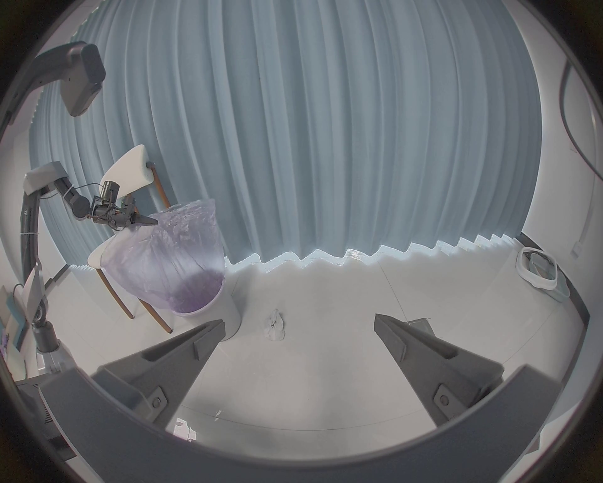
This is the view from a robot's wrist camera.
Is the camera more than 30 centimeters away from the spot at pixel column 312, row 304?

Yes

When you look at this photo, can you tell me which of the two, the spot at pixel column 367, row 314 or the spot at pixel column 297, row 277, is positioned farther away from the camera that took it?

The spot at pixel column 297, row 277

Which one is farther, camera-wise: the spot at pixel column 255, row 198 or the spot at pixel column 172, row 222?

The spot at pixel column 255, row 198

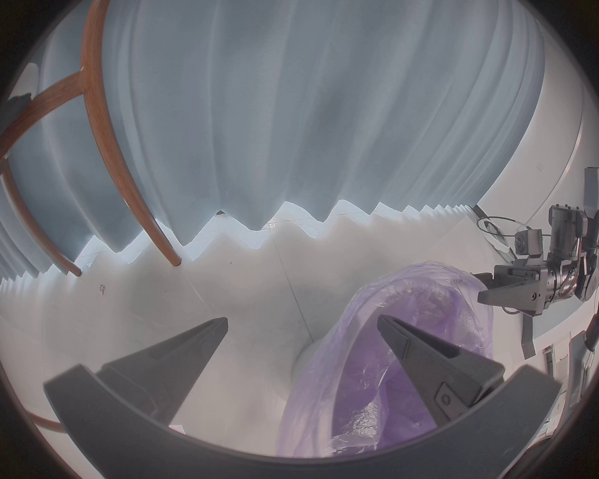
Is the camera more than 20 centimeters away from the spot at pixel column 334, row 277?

Yes

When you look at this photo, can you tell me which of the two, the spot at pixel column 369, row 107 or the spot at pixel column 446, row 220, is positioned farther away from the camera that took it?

The spot at pixel column 446, row 220

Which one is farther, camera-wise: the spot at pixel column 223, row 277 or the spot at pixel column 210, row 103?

The spot at pixel column 223, row 277

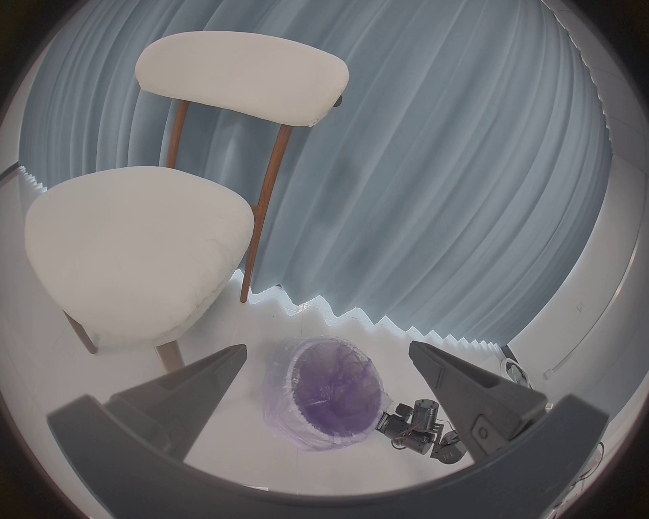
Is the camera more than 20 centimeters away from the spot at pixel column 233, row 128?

Yes

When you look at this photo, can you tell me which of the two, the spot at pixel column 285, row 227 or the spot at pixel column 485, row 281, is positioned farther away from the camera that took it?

The spot at pixel column 485, row 281

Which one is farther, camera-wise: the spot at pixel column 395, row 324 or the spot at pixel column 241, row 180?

The spot at pixel column 395, row 324

